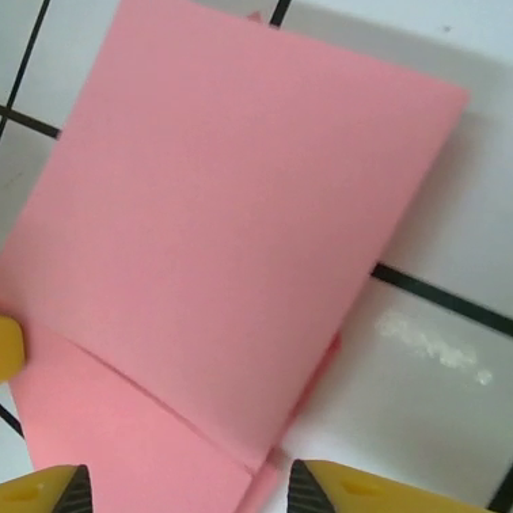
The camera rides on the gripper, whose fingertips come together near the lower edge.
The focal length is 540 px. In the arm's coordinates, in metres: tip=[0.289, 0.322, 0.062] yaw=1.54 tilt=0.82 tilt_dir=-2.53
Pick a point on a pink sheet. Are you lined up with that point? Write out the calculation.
Pink sheet: at (238, 164)
Going straight down, the gripper lands at: (282, 460)
Offset right in the picture ≈ -0.004 m
Offset up in the picture ≈ 0.072 m
Picture right, in the arm's axes = (cos(yaw), sin(yaw)) = (cos(1.54), sin(1.54)) = (0.031, 1.000)
Picture up, in the arm's axes = (-sin(yaw), cos(yaw)) = (-1.000, 0.031)
Move = offset right × picture right + offset up × picture up = -0.004 × (0.031, 1.000) + 0.072 × (-1.000, 0.031) = (-0.072, -0.002) m
New position = tip + move = (0.289, 0.322) + (-0.072, -0.002) = (0.217, 0.320) m
Length of the move = √((-0.072)² + (-0.002)²) = 0.072 m
Lined up (within 0.02 m)? 0.072 ≥ 0.02, so no
